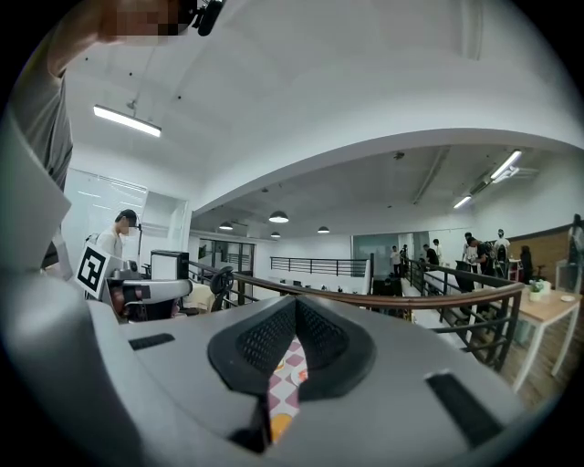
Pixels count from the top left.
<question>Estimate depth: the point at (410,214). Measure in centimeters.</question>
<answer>About 450.8 cm from the camera.</answer>
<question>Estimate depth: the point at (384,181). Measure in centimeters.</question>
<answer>About 358.0 cm from the camera.</answer>
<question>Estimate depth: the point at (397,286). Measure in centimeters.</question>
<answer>About 453.0 cm from the camera.</answer>
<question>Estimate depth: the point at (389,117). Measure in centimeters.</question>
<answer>About 82.7 cm from the camera.</answer>
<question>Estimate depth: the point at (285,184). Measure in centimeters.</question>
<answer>About 428.6 cm from the camera.</answer>
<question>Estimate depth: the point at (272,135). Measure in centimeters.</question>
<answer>About 162.4 cm from the camera.</answer>
